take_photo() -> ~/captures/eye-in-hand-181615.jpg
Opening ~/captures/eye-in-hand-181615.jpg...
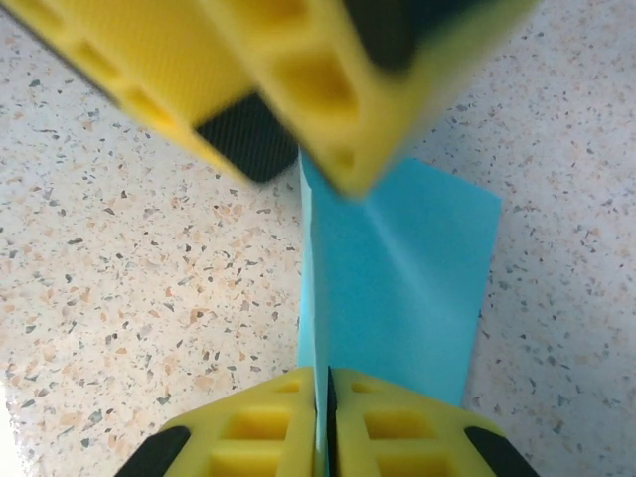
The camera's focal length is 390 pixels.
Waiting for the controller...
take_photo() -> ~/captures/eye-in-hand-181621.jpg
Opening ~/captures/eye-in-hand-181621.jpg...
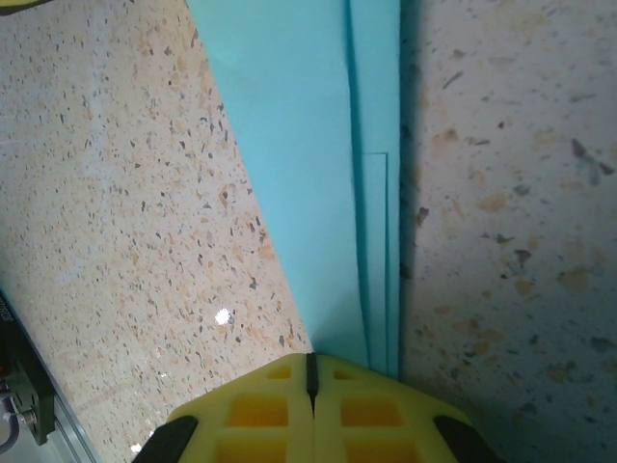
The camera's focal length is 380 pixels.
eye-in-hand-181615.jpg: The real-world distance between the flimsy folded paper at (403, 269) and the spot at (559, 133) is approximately 112 mm.
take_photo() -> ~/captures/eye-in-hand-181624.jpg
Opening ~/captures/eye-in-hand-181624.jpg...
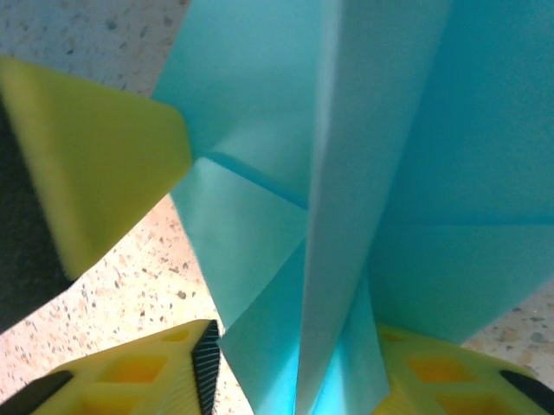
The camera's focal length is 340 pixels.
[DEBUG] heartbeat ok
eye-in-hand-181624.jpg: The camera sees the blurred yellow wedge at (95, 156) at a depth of 57 mm.
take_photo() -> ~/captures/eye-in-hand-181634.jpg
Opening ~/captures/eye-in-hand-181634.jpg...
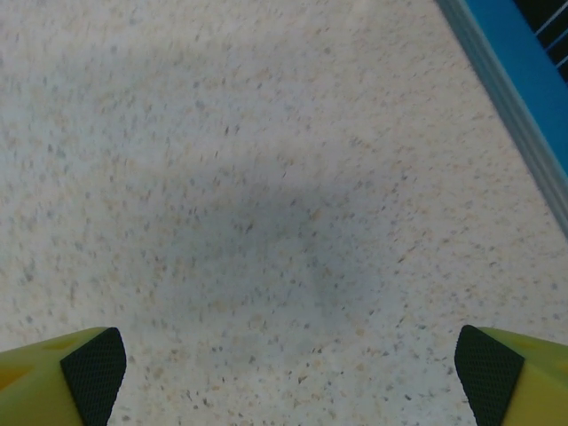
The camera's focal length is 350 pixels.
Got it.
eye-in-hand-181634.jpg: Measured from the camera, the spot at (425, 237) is 211 mm away.
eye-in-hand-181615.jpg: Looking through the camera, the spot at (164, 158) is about 144 mm away.
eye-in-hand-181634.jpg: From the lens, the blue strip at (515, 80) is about 271 mm away.
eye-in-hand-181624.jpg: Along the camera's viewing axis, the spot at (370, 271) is 88 mm out.
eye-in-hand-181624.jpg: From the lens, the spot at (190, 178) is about 102 mm away.
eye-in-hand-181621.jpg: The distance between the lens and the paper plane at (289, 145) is 83 mm.
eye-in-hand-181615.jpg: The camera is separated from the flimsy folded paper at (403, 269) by 136 mm.
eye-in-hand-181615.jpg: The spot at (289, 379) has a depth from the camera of 81 mm.
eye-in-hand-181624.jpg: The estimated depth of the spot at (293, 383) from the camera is 92 mm.
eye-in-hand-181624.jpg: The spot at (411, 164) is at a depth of 79 mm.
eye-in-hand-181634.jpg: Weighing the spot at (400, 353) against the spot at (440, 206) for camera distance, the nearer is the spot at (400, 353).
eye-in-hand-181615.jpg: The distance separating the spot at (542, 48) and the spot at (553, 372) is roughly 173 mm.
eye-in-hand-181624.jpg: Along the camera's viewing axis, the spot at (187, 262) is 116 mm out.
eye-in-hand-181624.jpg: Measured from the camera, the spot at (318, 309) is 78 mm away.
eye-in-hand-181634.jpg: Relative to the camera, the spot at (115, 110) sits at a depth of 208 mm.
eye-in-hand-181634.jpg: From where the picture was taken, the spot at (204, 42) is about 237 mm away.
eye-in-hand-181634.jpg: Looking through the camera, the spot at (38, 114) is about 200 mm away.
